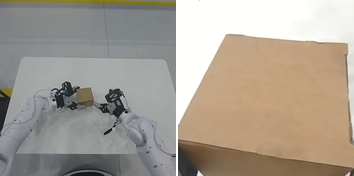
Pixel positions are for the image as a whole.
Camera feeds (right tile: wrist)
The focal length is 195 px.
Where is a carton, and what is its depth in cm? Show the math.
Position in the image: (269, 111)
Edges: (185, 112), (350, 125)
Span in pixels = sqrt((350 - 185)^2 + (125 - 112)^2) = 166 px
Physical span ≈ 7.6 cm
Depth = focal length * physical span / span in pixels = 195 * 7.6 / 166 = 8.9 cm
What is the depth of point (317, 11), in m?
0.298
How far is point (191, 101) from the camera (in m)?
0.094
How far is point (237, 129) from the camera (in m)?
0.085
